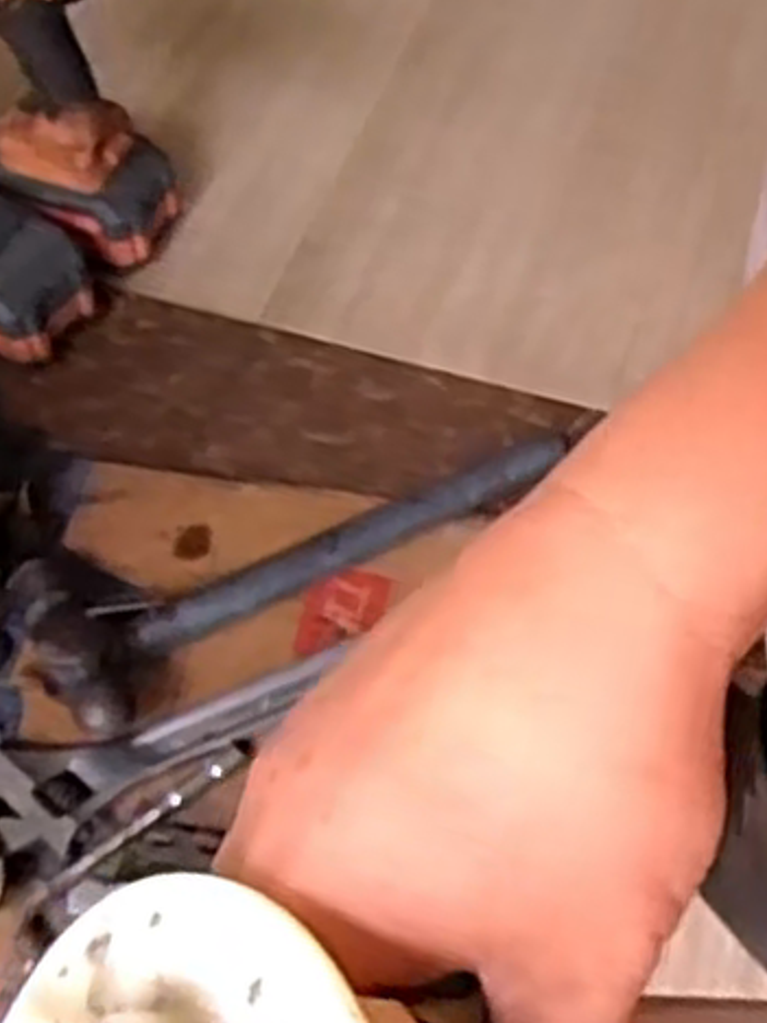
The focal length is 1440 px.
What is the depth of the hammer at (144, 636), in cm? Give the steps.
Edges: (10, 594), (576, 440)
Physical span across the view ≈ 34.1 cm
Span in the image = √((576 - 10)² + (594 - 440)²) = 587 px
Depth = focal length · physical span / span in the image = 1440 · 34.1 / 587 = 83.7 cm
